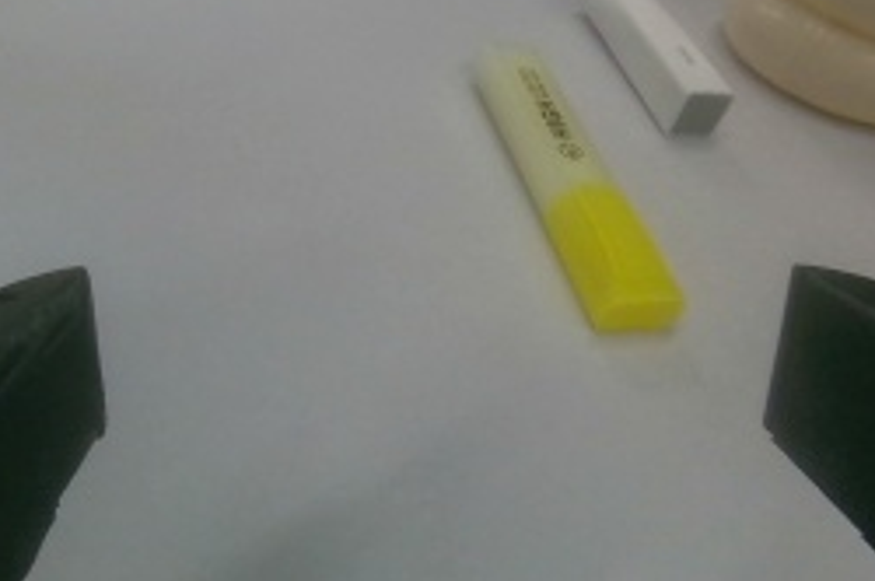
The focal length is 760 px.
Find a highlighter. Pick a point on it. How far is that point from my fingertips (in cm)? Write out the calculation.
Where the fingertips would meet: pixel (425, 302), depth ~ 11.4 cm
Highlighter: pixel (579, 183), depth ~ 21.3 cm
Ahead = object depth - fingertip depth = 21.3 - 11.4 = 9.9 cm
Right of the fingertips ~ 5.1 cm
Down from the fingertips ~ -2.7 cm
Total distance = sqrt(ahead**2 + right**2 + down**2) = sqrt(9.9**2 + 5.1**2 + (-2.7)**2) = 11.5 cm
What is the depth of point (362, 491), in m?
0.153
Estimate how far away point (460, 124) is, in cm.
25.0
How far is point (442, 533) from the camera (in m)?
0.149
